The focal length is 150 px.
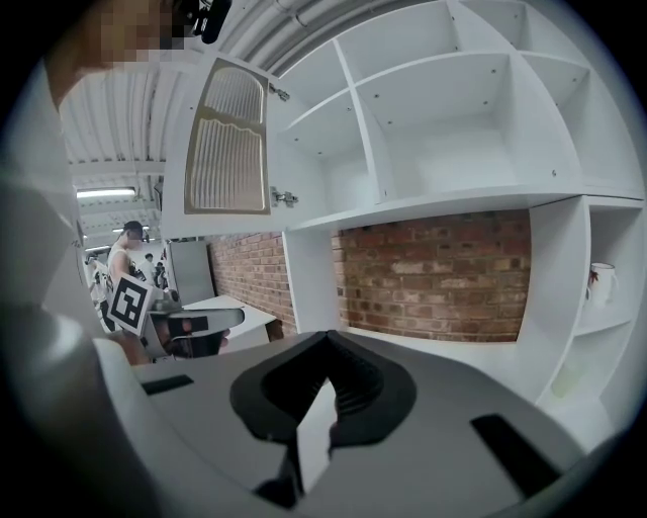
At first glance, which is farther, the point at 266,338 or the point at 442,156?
the point at 266,338

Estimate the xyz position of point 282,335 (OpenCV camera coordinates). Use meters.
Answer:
(-0.344, 0.596, 1.089)

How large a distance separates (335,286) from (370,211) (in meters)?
0.416

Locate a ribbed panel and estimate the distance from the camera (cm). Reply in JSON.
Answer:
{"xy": [227, 143], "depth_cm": 29.3}

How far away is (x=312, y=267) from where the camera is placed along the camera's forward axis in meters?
0.533

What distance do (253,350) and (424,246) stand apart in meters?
0.576

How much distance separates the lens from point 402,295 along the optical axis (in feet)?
1.834

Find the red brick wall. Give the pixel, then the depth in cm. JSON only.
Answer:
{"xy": [435, 274], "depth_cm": 48.0}

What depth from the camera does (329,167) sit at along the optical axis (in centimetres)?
58.3

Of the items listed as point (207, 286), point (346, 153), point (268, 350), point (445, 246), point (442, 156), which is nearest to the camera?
point (268, 350)

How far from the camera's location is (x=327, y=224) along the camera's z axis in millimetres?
393

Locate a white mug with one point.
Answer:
[602,284]

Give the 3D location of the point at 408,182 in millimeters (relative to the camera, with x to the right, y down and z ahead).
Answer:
(265, -246, 431)

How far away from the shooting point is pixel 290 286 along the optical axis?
1.499 feet

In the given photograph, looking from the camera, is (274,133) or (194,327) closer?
(194,327)

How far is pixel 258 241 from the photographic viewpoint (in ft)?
3.555

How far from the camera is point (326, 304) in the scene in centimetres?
58.6

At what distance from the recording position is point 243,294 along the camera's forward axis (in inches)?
54.77

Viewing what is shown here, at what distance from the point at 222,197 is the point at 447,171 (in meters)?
0.617

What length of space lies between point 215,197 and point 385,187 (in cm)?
38.6
